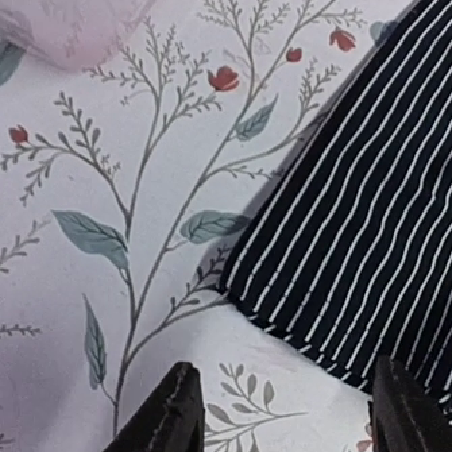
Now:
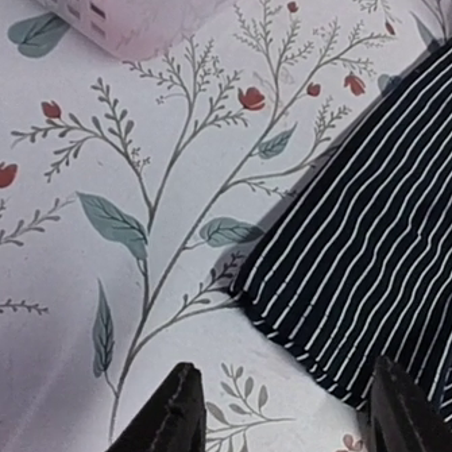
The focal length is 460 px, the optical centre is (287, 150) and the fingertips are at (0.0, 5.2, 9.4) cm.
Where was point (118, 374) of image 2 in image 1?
[114, 384]
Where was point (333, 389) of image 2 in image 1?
[347, 377]
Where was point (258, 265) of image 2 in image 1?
[242, 258]
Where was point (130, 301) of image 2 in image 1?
[117, 311]
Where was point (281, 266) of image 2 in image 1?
[271, 255]
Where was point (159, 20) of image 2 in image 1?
[89, 28]
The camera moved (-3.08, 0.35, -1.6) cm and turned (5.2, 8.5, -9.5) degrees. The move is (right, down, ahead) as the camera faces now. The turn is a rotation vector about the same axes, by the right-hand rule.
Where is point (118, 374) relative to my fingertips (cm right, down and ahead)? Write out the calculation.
Same point in image 1: (114, 384)
Lens distortion: too large to triangulate
Depth by eye ≈ 12.1 cm
Right of the camera ≈ -5.1 cm
Down from the camera ≈ 6.8 cm
Offset = (right, down, depth) - fingertips = (-5.1, 6.8, 12.1) - (0.0, 5.2, 9.4) = (-5.1, 1.6, 2.7) cm
Is that point where the fingertips would close? no
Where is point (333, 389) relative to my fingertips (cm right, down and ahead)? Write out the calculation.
Same point in image 1: (347, 377)
Lens distortion: large, but it mostly cancels out here
Without the rotation = (347, 377) rotated by (-5.2, -8.5, 9.5) degrees = (236, 432)
Shift in x = 236 - 333 = -97 px
Pixels from centre = 236 - 287 = -51 px
Depth = (focal length × move right - pixels from centre × move ahead) / shift = (460 × (-3.08) - (-51) × (-1.6)) / (-97) = (-1416.8 - 81.6) / (-97) = -1498.4 / (-97) = 15.4 cm
Right of the camera ≈ 1.7 cm
Down from the camera ≈ 8.8 cm
Offset = (right, down, depth) - fingertips = (1.7, 8.8, 15.4) - (0.0, 5.2, 9.4) = (1.7, 3.6, 6.0) cm
Is that point where the fingertips would close? no
